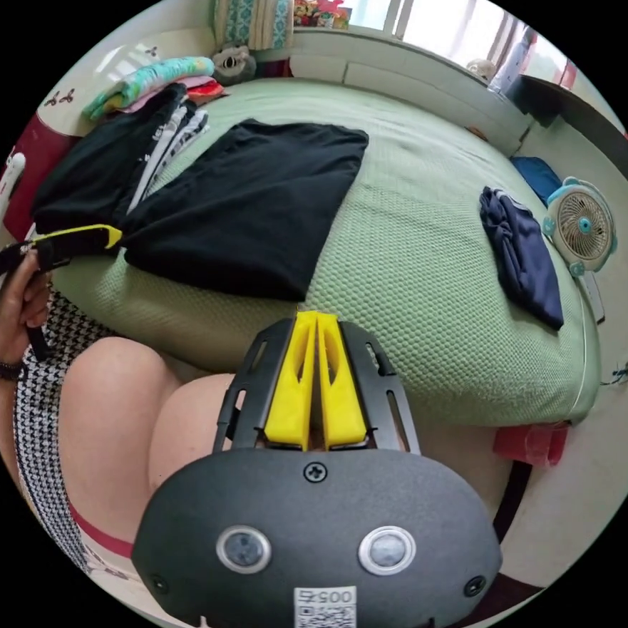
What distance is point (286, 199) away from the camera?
8.42 inches

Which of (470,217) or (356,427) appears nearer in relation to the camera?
(356,427)

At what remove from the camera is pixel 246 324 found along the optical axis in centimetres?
20.6

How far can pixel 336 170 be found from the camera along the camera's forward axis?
0.28 m

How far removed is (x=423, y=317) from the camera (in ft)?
0.69

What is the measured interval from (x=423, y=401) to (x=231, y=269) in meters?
0.27

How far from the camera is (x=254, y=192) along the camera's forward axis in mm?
211

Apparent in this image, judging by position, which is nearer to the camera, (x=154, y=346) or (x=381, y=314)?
(x=381, y=314)

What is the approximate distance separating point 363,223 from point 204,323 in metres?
0.24

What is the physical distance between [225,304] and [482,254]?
0.40m

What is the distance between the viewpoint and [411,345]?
8.02 inches

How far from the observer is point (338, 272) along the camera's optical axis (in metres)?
0.22

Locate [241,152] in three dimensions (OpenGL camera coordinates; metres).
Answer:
(-0.142, 0.308, -0.298)

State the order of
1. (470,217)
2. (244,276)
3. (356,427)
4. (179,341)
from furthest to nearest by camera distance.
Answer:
(470,217) → (179,341) → (244,276) → (356,427)

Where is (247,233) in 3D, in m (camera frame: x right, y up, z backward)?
(-0.072, 0.087, -0.199)

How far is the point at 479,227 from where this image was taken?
0.28 meters

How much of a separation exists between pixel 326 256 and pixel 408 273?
0.10 metres

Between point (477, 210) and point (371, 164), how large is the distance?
0.789 feet

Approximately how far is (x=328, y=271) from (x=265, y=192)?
0.12m

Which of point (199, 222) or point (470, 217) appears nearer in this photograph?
point (199, 222)

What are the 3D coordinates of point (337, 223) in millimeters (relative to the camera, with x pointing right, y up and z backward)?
(31, 123, -255)

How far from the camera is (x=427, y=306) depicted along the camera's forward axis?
21.7 centimetres

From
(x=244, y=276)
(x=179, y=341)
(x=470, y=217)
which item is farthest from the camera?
(x=470, y=217)
